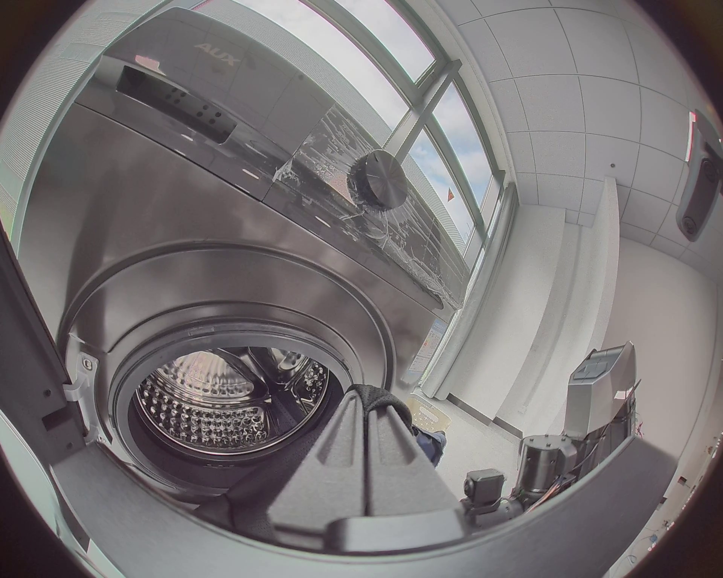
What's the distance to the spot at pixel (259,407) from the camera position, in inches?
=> 18.4 in
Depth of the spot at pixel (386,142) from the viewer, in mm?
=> 1047 mm
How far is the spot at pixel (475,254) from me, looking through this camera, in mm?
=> 2015 mm
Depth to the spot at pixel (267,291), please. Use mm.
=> 161 mm
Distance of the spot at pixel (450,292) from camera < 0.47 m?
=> Yes
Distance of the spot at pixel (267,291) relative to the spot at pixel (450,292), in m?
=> 0.278 m
